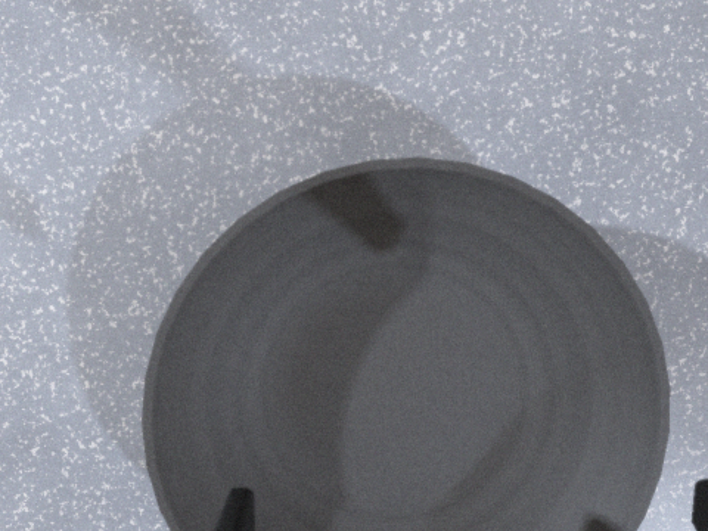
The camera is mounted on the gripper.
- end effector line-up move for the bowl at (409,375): left: 0.3 centimetres; up: 0.7 centimetres
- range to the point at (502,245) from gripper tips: 8.7 centimetres
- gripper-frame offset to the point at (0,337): left: 16.1 centimetres; up: 2.1 centimetres; forward: 7.4 centimetres
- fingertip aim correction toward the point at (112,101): left: 11.3 centimetres; up: 11.0 centimetres
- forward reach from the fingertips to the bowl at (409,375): 7.1 centimetres
